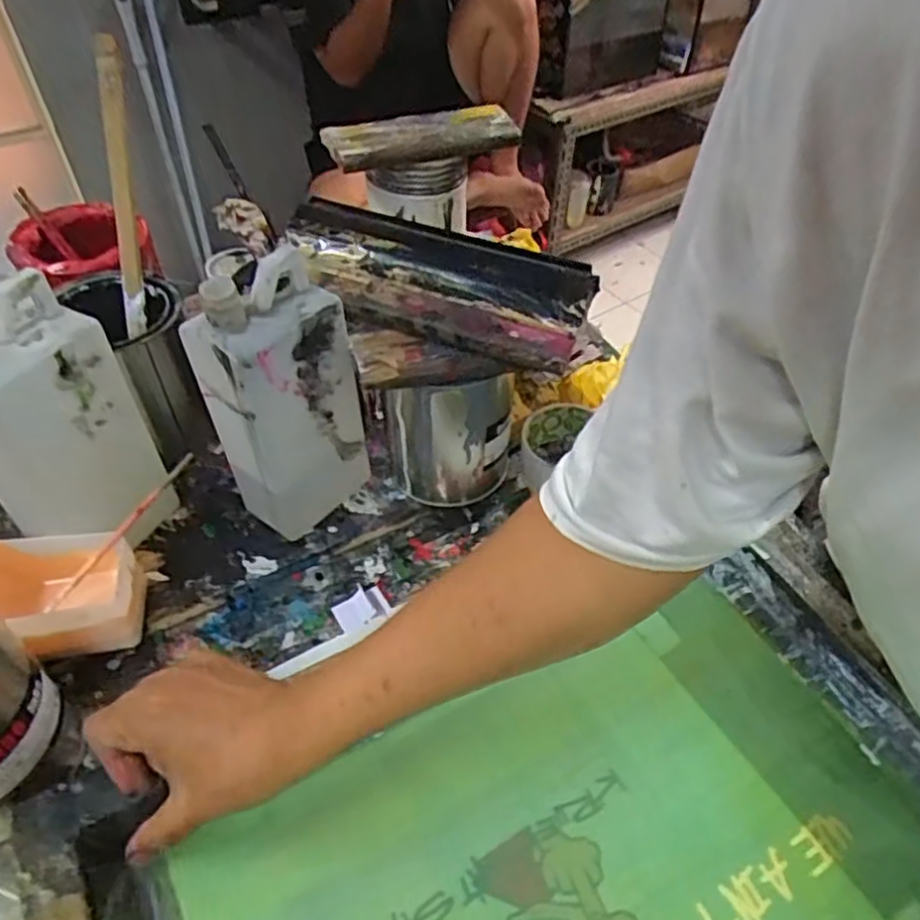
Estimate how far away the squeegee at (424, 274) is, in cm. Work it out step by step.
Edge pixels: (291, 239), (587, 316)
True size ≈ 23.1 cm
Size in the image = √((587 − 291)² + (316 − 239)²) = 306 px
Focal length ≈ 700 px
Depth = focal length × true size / size in the image = 700 × 23.1 / 306 = 52.8 cm
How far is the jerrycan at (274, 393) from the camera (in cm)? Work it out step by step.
Edge pixels: (214, 275), (313, 530)
True size ≈ 20.9 cm
Size in the image = √((313 − 214)² + (530 − 275)²) = 274 px
Depth = focal length × true size / size in the image = 700 × 20.9 / 274 = 53.4 cm
